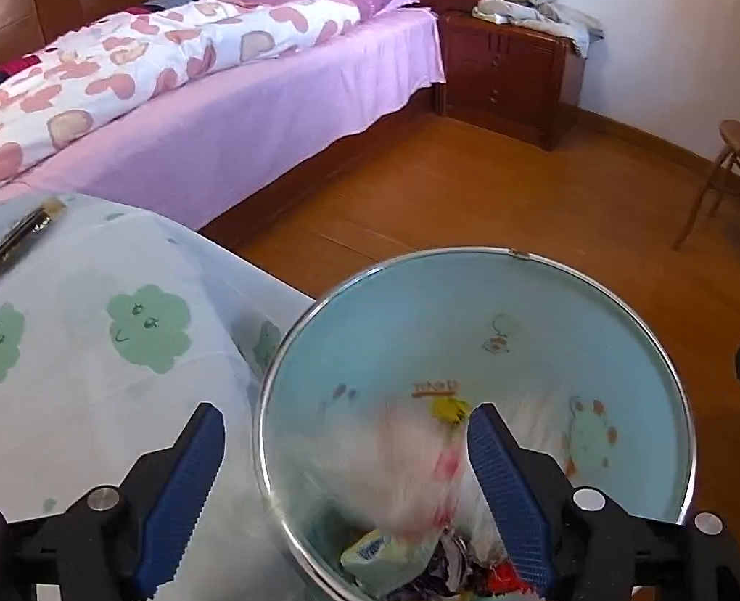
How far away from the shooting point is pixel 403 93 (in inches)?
61.56

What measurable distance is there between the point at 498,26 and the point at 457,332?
5.254 feet

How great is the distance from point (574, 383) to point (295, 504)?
210mm

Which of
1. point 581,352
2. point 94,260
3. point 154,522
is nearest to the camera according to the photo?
point 154,522

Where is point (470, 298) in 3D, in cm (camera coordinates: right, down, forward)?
(6.7, -0.1, 29.4)

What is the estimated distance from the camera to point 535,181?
147.1cm

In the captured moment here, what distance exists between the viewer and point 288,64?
1.107 meters

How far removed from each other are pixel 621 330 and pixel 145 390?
26.1cm

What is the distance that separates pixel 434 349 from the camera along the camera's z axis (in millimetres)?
324

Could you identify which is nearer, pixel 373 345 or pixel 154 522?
pixel 154 522

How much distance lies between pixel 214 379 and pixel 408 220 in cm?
116.5

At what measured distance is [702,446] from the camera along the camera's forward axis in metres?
0.758

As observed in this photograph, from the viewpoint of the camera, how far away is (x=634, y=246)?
1220 mm

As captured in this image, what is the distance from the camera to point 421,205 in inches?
53.88

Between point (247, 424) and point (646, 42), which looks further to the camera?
point (646, 42)

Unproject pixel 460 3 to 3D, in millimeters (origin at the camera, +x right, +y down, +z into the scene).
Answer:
(387, -1207, 1518)

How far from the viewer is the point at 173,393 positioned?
0.185 meters

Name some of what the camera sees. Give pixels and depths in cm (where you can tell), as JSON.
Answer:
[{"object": "nightstand", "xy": [511, 67], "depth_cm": 150.0}, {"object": "clear plastic bag", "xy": [417, 475]}, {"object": "tablecloth", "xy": [54, 402], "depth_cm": 18.1}, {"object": "bed", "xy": [215, 111], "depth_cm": 96.5}, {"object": "bin", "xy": [621, 329], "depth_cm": 23.9}, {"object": "dark flat wrapper", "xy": [10, 250], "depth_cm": 25.9}]
